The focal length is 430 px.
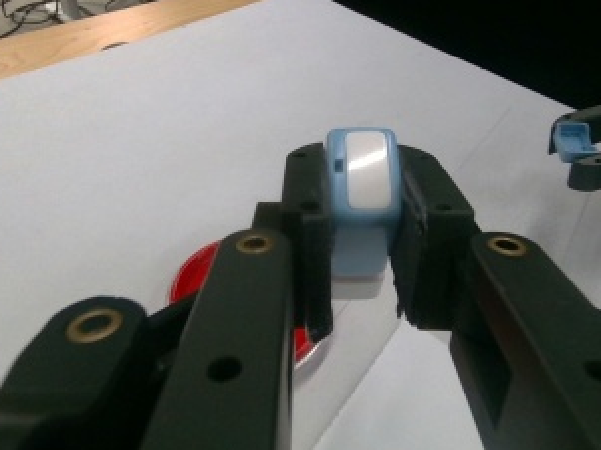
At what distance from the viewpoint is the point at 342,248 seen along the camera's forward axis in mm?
101

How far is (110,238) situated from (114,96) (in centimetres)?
13.9

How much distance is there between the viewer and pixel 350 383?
0.654ft

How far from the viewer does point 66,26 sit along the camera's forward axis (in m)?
0.421

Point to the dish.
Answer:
(199, 272)

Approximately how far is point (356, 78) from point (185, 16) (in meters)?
0.219

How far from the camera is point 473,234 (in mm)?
80

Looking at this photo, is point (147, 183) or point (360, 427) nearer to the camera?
point (360, 427)

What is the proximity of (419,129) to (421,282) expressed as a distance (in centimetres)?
29.8

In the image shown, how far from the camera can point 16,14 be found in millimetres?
1575

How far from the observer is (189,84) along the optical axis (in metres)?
0.350

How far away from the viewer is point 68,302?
210 millimetres

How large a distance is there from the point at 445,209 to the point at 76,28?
456 mm

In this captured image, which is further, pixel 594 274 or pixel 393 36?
pixel 393 36

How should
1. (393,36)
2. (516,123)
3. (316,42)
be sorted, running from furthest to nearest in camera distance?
(393,36) > (316,42) > (516,123)

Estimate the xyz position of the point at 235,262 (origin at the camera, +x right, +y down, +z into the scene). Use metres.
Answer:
(-0.011, 0.006, 0.072)

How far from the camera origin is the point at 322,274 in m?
0.083

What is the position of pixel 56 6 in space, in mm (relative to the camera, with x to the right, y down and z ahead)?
(-864, -776, 1572)
